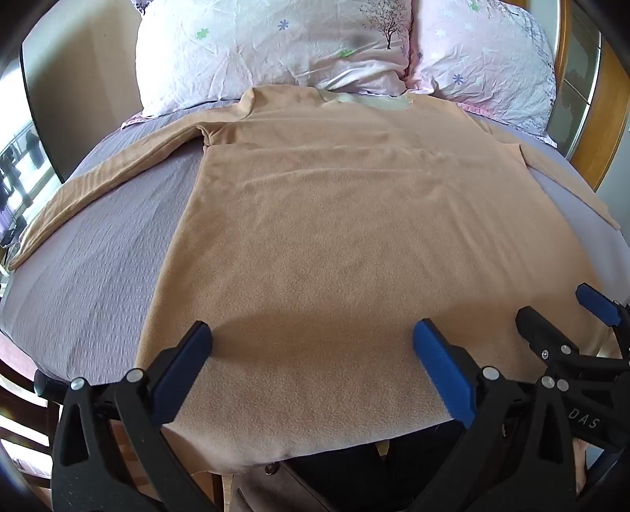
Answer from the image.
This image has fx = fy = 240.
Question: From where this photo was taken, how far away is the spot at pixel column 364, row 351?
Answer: The spot at pixel column 364, row 351 sits about 0.107 m away.

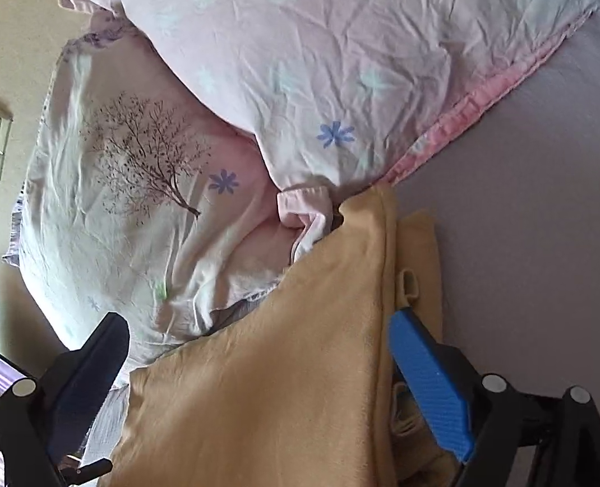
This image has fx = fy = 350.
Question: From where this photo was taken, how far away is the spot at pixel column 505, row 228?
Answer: The spot at pixel column 505, row 228 sits about 0.165 m away.

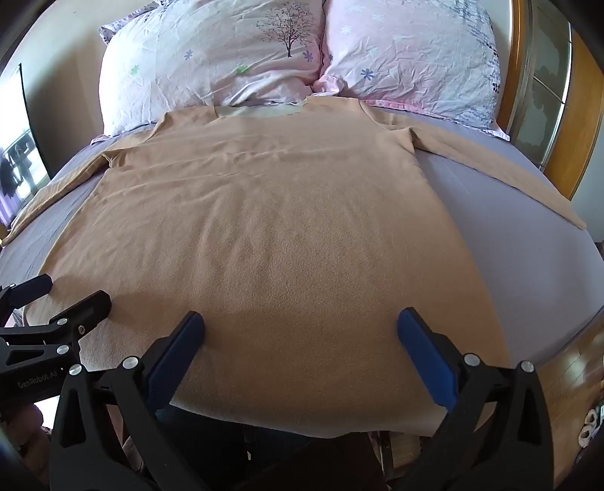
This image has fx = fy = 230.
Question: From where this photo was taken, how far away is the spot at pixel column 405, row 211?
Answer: The spot at pixel column 405, row 211 sits about 0.171 m away.

